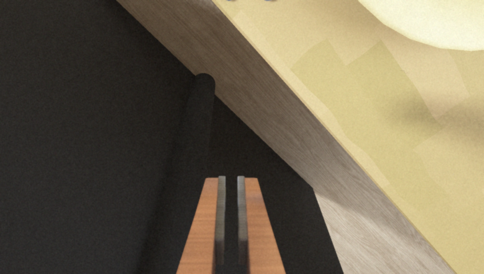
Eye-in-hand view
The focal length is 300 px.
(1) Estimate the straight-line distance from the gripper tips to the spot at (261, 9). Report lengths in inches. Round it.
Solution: Distance from the claw tips to the spot at (261, 9) is estimated at 5 inches.
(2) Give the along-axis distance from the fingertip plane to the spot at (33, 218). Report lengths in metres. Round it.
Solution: Depth-wise, along the approach, the spot at (33, 218) lies in front of the fingers by 0.19 metres.
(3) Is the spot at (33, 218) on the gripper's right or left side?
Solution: Compared with the jaws, the spot at (33, 218) is off to the left.
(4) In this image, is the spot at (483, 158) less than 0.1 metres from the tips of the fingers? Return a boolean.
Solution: false
